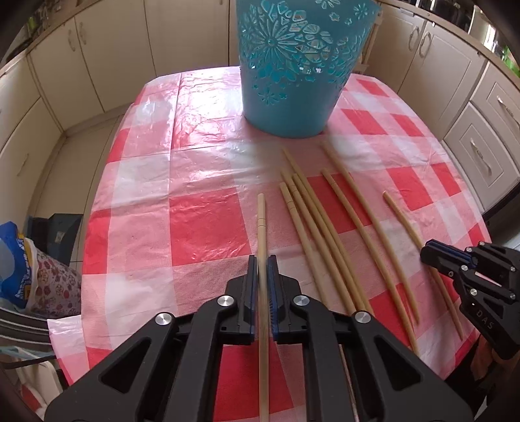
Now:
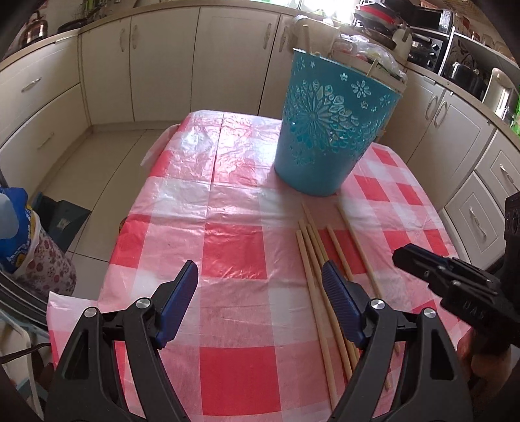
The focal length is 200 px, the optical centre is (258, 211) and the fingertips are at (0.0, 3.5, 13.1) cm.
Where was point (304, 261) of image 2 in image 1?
[295, 221]
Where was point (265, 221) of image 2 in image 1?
[239, 180]
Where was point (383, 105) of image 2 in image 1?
[360, 17]
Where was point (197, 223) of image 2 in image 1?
[159, 201]
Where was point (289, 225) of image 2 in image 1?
[269, 178]
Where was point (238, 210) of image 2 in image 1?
[205, 174]
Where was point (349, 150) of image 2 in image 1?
[328, 76]
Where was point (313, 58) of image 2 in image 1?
out of view
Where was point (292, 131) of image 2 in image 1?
[252, 67]
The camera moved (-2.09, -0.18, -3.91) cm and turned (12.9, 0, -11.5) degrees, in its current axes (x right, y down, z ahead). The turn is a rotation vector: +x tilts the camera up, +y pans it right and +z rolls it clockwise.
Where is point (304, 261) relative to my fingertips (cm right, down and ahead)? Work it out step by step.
Match in image 1: (295, 221)
Lens distortion: too large to triangulate
Depth by eye ≈ 18.0 cm
Right of the camera ≈ 4.3 cm
Down from the camera ≈ 4.7 cm
Offset = (right, down, depth) - fingertips = (4.3, 4.7, 18.0) - (0.0, 3.5, 13.1) = (4.3, 1.2, 4.9) cm
Is that point where the fingertips would close? no
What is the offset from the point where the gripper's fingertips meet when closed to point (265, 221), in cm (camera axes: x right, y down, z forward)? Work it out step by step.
Match in image 1: (239, 180)
Lens distortion: small
With the camera's turn undone = (239, 180) rotated by (-12.9, 0, 11.5) degrees = (241, 222)
Disparity in x = 241 - 265 = -24 px
Pixels from centre = 241 - 258 = -17 px
Depth = (focal length × move right - pixels from centre × move ahead) / disparity = (200 × (-2.09) - (-17) × (-3.91)) / (-24) = (-418 - 66.47) / (-24) = -484.47 / (-24) = 20.2 cm
Right of the camera = (x - centre x) × depth / focal length = (265 - 258) × 20.2 / 200 = 0.7 cm
Down from the camera = (y - centre y) × depth / focal length = (221 - 211) × 20.2 / 200 = 1.0 cm
Offset = (right, down, depth) - fingertips = (0.7, 1.0, 20.2) - (0.0, 3.5, 13.1) = (0.7, -2.5, 7.1) cm
Is that point where the fingertips would close? no
